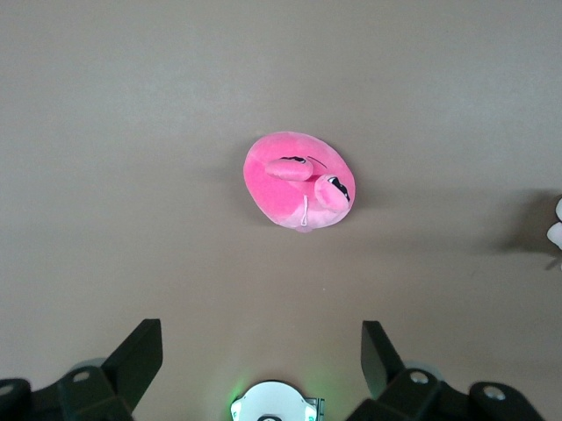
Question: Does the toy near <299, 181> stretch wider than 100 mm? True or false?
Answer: True

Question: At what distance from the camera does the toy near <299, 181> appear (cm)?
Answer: Maybe 47.3 cm.

